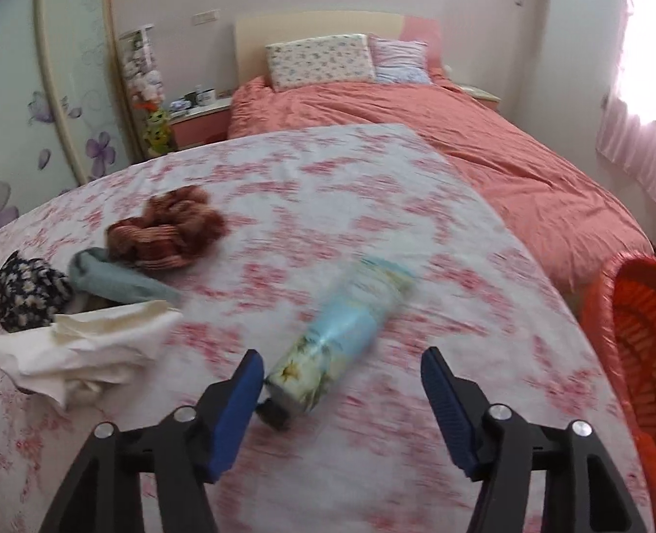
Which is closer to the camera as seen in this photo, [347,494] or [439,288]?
[347,494]

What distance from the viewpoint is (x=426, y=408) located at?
0.400ft

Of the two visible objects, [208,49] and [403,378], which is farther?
[208,49]

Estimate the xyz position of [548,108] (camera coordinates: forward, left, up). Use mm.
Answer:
(1937, -2016, 1528)

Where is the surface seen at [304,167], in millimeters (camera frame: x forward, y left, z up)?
(288, 24, 99)

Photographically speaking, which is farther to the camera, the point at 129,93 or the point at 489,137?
the point at 129,93

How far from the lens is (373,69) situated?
5.504 ft

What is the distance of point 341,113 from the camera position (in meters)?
1.25

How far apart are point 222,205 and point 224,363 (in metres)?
0.15

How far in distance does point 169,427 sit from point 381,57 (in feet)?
7.34

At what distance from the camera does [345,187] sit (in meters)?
0.26

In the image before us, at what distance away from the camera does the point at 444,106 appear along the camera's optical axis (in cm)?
136.8

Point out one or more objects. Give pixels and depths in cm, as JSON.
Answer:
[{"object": "tube", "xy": [341, 335], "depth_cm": 13.3}]

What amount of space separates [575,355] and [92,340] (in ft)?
0.86

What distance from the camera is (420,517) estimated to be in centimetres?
8.6

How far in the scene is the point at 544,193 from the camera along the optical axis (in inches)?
28.94

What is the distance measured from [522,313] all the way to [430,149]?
0.770ft

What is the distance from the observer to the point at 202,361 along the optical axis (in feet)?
0.47
